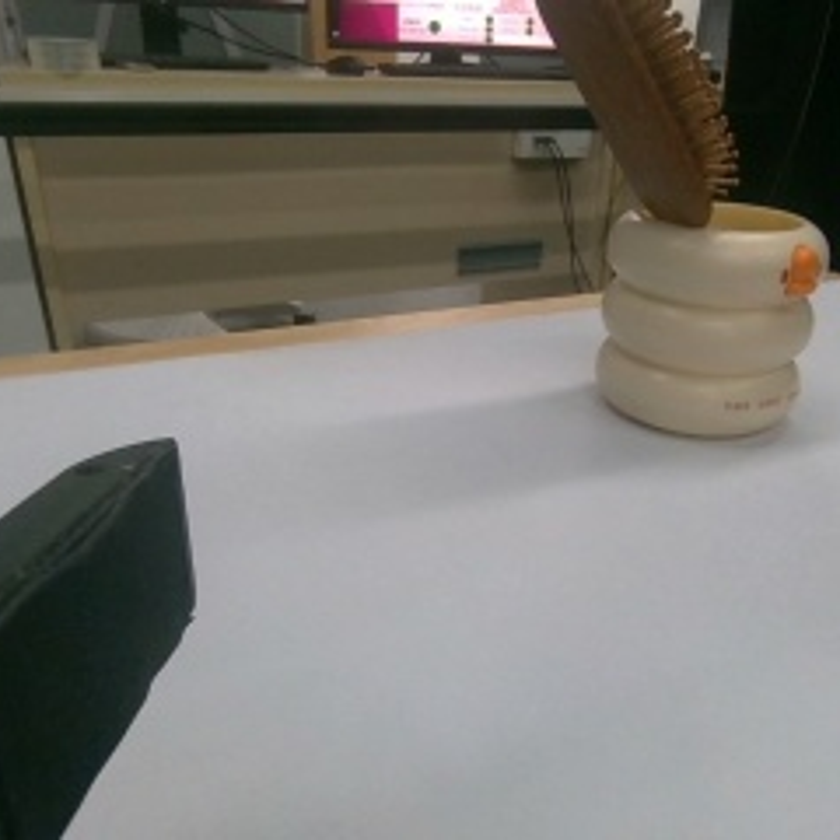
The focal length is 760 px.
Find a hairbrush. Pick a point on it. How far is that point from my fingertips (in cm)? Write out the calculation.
Where the fingertips would meet: pixel (531, 470), depth ≈ 11.4 cm
Hairbrush: pixel (621, 40), depth ≈ 28.8 cm
Ahead = object depth - fingertip depth = 28.8 - 11.4 = 17.4 cm
Right of the fingertips ≈ 4.9 cm
Down from the fingertips ≈ -15.2 cm
Distance = √(ahead² + right² + down²) = √(17.4² + 4.9² + (-15.2)²) = 23.6 cm
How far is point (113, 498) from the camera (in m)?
0.077
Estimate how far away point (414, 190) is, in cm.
154.7
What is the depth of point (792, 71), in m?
1.411
